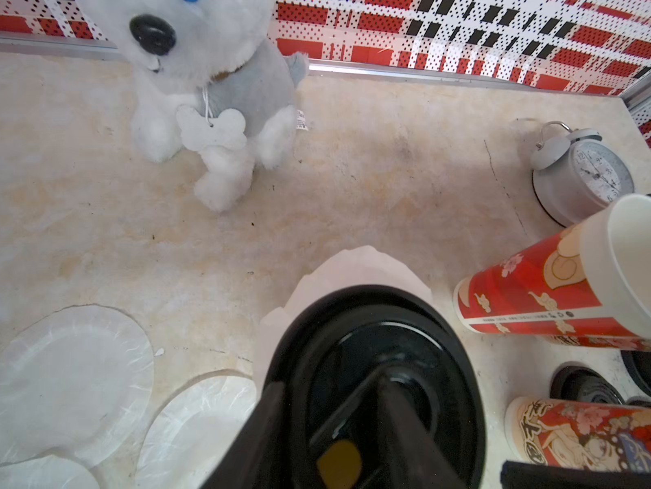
Order the spot at pixel (121, 47) and the spot at pixel (575, 385) by distance to the camera: which is closest?
the spot at pixel (121, 47)

Say the depth of the spot at pixel (636, 188).
0.448 metres

How far is the spot at pixel (162, 341) from where the picture was taken?
0.249 metres

The spot at pixel (30, 269) and the spot at pixel (361, 168): which is further from the camera?
the spot at pixel (361, 168)

Please tell me the depth of the spot at pixel (366, 104) as seen from the camera.
0.386 metres

How far is the spot at pixel (30, 269) away from the spot at pixel (366, 104)?
0.404 metres

